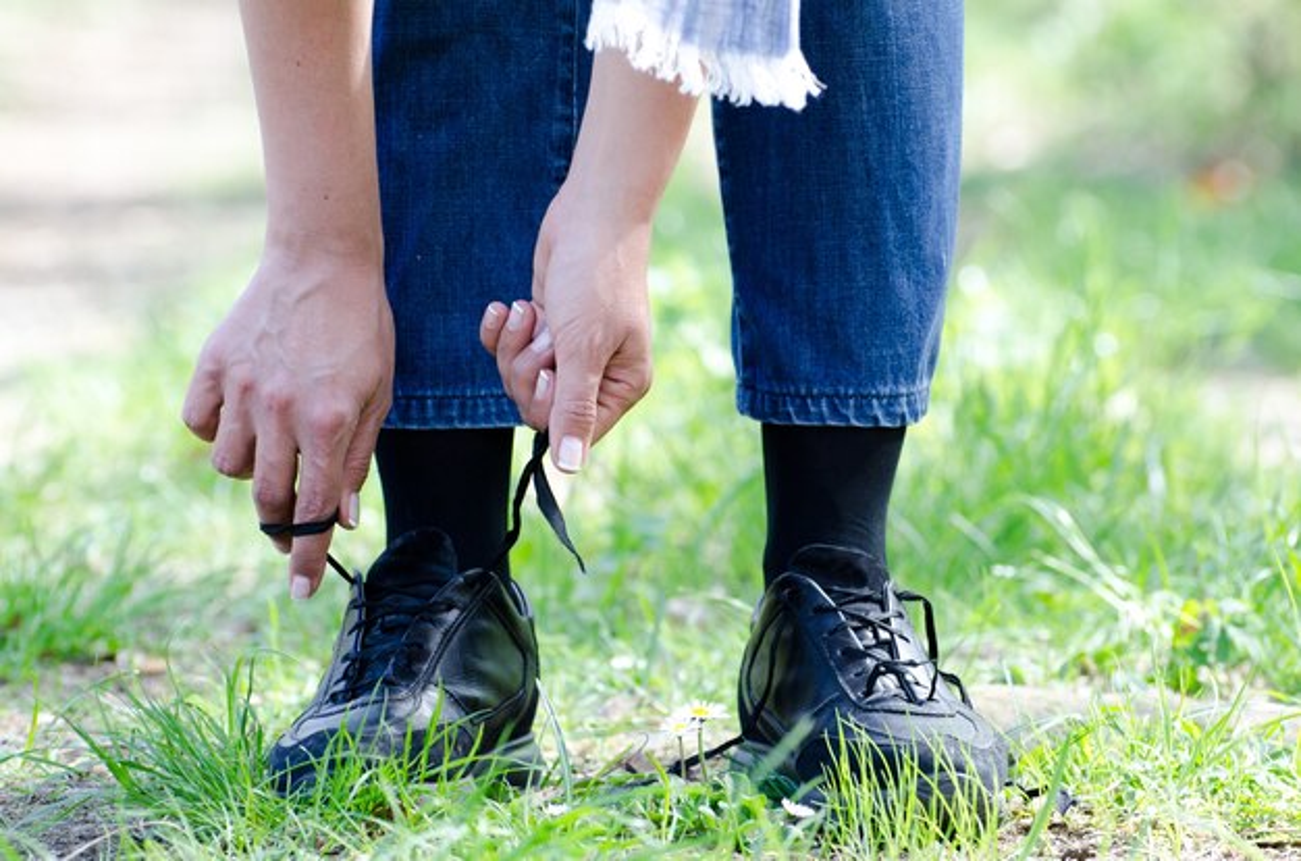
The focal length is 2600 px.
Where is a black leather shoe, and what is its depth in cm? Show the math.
Location: (859, 689)
Endpoints: (763, 599), (992, 814)
Span in pixels = √((992 - 763)² + (814 - 599)²) = 314 px
True span ≈ 17.3 cm
Depth = focal length · true span / span in pixels = 2600 · 17.3 / 314 = 143.2 cm
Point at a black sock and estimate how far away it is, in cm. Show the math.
Location: (826, 489)
Endpoints: (763, 554), (905, 429)
Span in pixels = √((905 - 763)² + (554 - 429)²) = 189 px
True span ≈ 10.7 cm
Depth = focal length · true span / span in pixels = 2600 · 10.7 / 189 = 147.2 cm
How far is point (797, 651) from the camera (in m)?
1.457
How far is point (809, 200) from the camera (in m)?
1.447
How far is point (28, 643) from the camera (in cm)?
177.5
